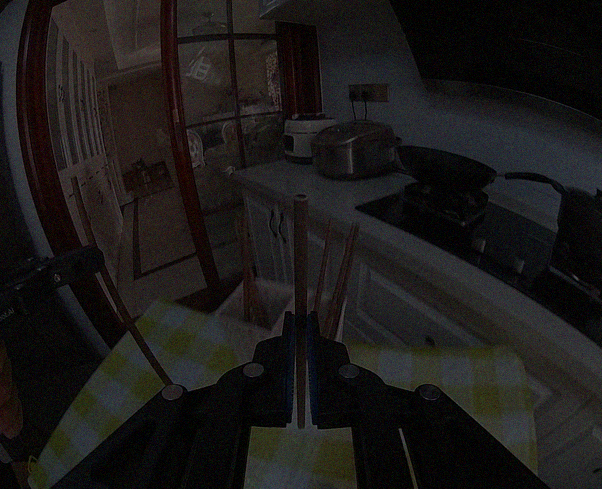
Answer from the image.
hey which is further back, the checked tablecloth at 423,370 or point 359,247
point 359,247
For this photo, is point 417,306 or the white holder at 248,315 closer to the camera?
the white holder at 248,315
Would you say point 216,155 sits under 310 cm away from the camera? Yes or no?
yes
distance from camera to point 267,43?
about 116.0 cm
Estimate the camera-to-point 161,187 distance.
about 446.8 cm
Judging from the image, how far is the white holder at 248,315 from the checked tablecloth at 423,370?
about 29.7 cm
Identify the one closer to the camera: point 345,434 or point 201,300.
point 345,434
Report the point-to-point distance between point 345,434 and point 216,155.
about 136.5 cm
